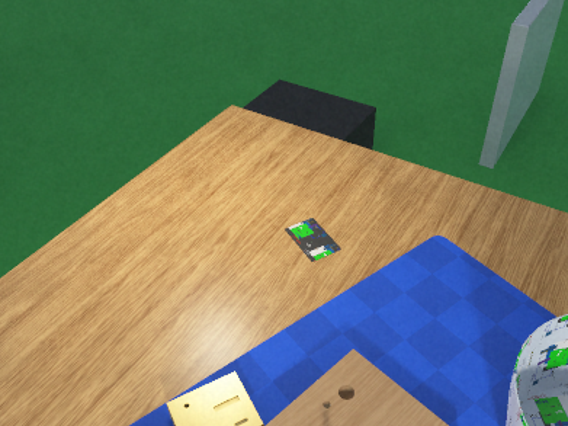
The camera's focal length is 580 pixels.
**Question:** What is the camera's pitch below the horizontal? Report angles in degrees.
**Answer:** 41

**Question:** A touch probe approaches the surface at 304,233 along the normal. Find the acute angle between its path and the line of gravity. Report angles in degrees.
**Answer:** 0

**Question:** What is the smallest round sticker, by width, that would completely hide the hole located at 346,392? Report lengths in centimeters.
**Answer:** 1.9

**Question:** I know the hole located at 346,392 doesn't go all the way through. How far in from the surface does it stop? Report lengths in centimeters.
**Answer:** 1.1

